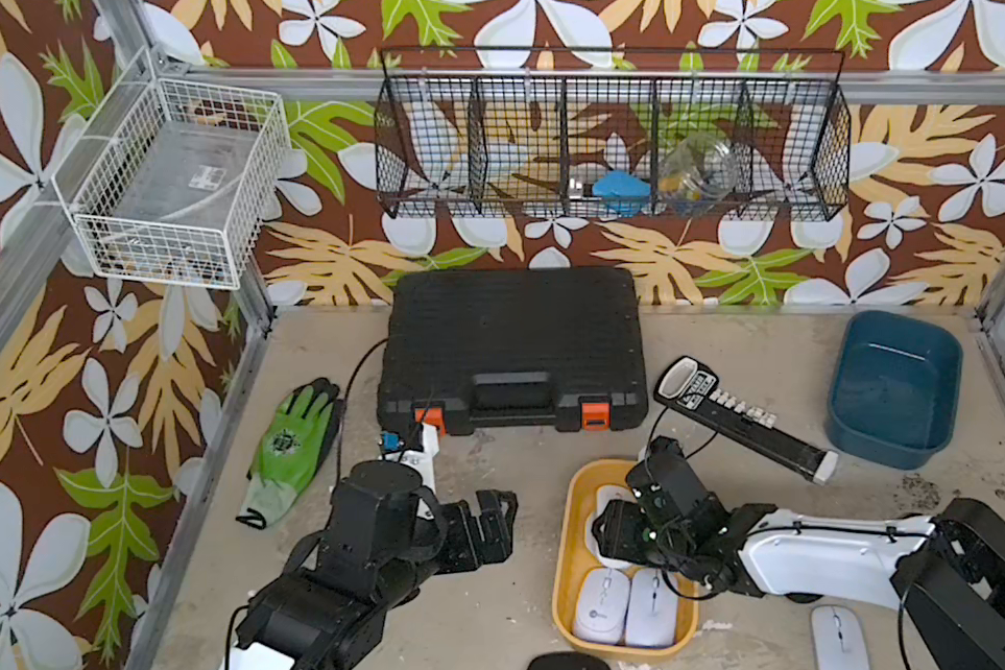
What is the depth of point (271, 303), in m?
1.254
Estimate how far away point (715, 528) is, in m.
0.727
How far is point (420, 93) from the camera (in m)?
0.932
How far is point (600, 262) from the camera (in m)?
1.194
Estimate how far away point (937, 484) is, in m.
1.020
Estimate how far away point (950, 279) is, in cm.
121.7
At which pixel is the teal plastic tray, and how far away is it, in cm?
(898, 376), 116.7 cm
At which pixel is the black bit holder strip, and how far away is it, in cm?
(687, 382), 112.2 cm
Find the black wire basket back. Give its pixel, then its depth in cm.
(491, 135), 99.4 cm
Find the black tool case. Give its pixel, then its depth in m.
(563, 347), 1.081 m
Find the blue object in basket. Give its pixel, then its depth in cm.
(624, 193), 95.7 cm
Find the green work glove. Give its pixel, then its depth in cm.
(306, 426), 106.4 cm
